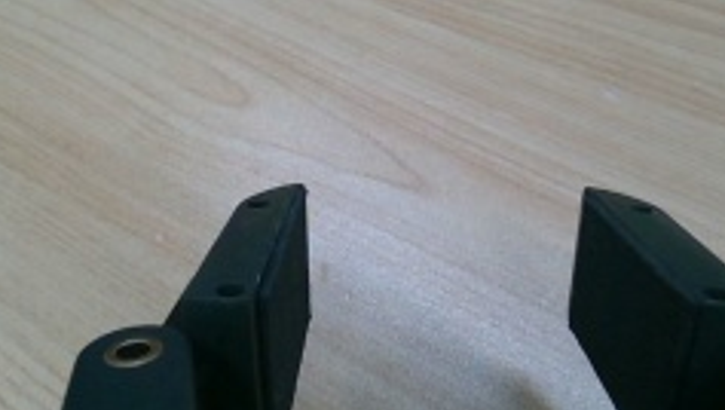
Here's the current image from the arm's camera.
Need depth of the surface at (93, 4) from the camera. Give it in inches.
7.4
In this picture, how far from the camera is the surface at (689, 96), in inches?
6.3
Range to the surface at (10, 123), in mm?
162
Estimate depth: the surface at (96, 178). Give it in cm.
15.1
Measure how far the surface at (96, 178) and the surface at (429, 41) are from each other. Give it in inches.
3.5
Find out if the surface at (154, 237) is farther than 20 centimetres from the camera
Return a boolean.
false
